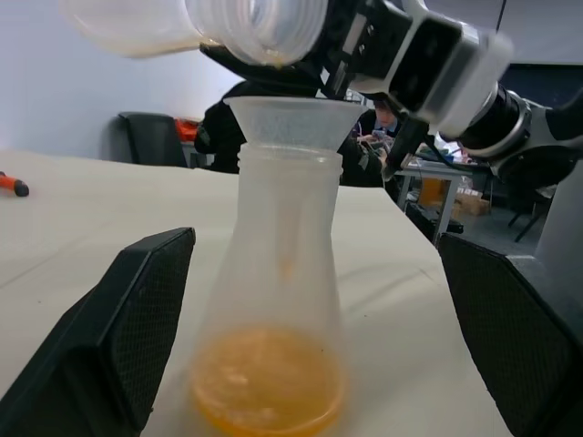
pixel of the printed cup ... no printed cup in view
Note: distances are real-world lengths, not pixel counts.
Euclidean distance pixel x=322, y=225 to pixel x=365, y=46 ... 9 centimetres
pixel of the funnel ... x=294, y=117
